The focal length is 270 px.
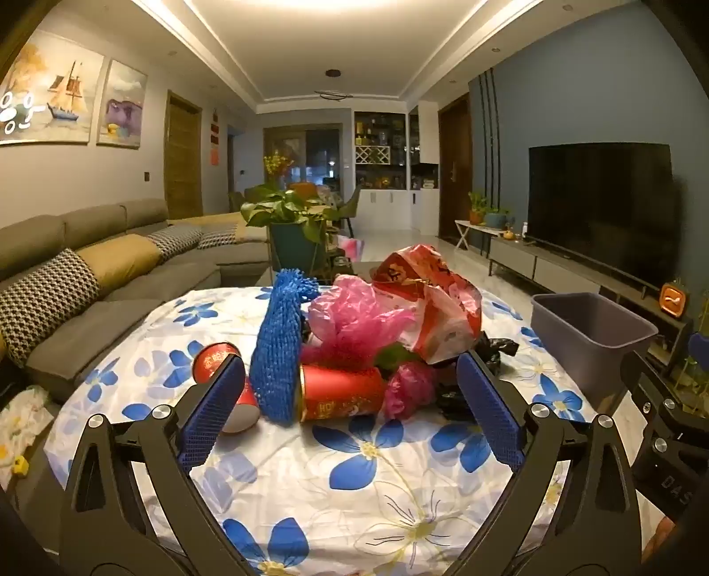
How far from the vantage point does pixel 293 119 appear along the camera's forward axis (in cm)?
441.9

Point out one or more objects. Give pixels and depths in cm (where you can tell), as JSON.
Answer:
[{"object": "potted plant", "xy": [292, 231], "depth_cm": 72.5}, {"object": "red paper cup", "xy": [209, 362], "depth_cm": 25.4}, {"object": "red-and-white bag", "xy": [434, 301], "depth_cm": 26.0}, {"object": "sofa", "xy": [122, 308], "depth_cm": 83.1}, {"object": "flower-print table", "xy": [354, 487], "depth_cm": 18.2}, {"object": "blue foam net sleeve", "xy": [278, 354]}]

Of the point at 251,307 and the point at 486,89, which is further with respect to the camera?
the point at 486,89

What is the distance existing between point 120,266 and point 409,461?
1681 millimetres

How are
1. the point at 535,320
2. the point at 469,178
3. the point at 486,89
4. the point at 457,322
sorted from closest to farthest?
the point at 457,322, the point at 535,320, the point at 486,89, the point at 469,178

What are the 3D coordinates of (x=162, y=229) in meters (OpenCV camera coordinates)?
(-1.574, -0.441, 1.809)

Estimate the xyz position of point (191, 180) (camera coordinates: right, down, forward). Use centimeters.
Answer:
(-207.3, -131.3, 285.7)

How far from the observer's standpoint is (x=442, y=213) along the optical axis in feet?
14.382

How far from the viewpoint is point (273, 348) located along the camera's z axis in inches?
11.33

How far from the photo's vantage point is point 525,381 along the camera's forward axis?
0.267m

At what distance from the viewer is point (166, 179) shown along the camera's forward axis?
89.20 inches

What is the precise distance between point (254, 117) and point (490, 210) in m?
4.521

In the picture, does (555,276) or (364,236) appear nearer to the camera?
(555,276)

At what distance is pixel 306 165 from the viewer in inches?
188.64

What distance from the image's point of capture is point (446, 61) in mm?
2443

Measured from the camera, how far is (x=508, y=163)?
2.368 meters

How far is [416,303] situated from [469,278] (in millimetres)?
2338

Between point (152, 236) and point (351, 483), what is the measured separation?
212.1cm
